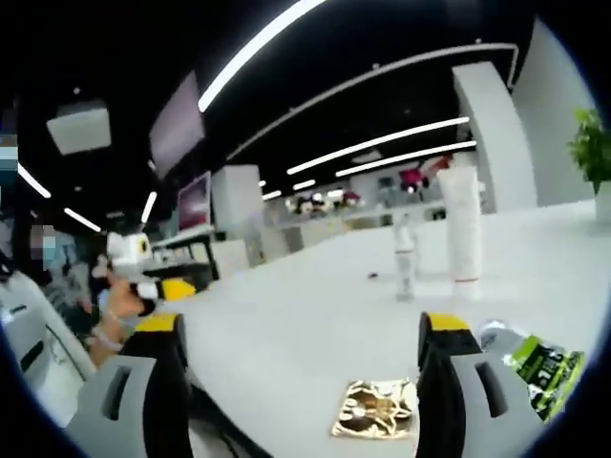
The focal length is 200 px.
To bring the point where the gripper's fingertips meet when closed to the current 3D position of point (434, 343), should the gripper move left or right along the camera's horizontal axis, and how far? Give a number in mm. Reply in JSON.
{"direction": "right", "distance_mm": 47}

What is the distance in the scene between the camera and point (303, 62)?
6.526 feet

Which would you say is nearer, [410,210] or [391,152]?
[410,210]

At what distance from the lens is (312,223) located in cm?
322.7

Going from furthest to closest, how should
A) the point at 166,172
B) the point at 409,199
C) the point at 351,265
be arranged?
the point at 409,199
the point at 166,172
the point at 351,265

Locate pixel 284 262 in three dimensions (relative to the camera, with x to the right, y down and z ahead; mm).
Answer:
(-75, 133, 754)

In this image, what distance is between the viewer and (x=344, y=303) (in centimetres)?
33.0

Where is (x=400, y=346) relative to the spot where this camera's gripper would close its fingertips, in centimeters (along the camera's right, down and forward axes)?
(9.7, 7.9, 5.3)

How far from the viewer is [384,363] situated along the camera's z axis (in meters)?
0.16

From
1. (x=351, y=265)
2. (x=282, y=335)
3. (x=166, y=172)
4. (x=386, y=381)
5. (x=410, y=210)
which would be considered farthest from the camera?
(x=410, y=210)

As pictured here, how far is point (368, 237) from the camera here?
936mm

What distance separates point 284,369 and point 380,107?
4129mm

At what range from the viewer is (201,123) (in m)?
0.62

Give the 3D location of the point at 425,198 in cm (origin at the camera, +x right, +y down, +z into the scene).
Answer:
(268.5, -63.4, 389.2)

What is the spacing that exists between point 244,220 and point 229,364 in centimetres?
466.4

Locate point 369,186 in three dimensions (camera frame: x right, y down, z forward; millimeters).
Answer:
(1858, -1156, 5433)

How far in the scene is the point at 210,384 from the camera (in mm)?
160

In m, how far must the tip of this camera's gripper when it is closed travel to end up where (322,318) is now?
0.19

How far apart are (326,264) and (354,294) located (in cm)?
26.1

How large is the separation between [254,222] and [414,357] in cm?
485.5

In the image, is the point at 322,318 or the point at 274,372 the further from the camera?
the point at 322,318

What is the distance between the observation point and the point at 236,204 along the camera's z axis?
460.7 cm

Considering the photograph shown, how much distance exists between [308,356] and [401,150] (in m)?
5.80

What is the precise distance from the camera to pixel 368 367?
0.17m

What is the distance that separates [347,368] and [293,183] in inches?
223.01

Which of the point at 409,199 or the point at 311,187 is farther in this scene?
the point at 311,187

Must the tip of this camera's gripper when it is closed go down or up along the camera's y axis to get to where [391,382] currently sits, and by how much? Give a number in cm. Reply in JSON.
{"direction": "down", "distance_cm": 8.7}
